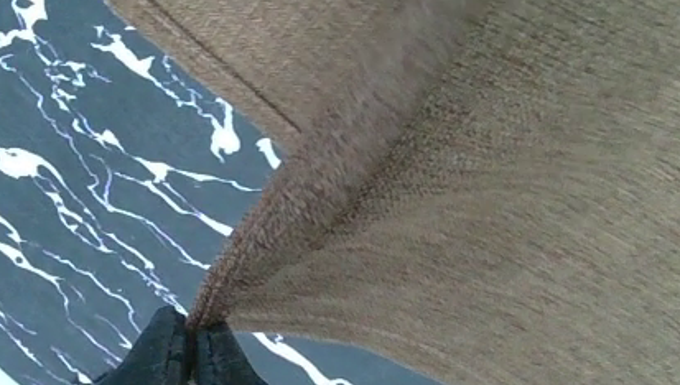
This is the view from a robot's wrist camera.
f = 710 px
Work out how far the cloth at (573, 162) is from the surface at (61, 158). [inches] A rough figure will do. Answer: 7
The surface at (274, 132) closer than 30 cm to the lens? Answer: yes
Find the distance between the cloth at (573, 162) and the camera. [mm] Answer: 185
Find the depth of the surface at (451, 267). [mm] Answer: 207
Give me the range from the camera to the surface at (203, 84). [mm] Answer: 212
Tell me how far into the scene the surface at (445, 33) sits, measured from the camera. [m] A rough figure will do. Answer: 0.17
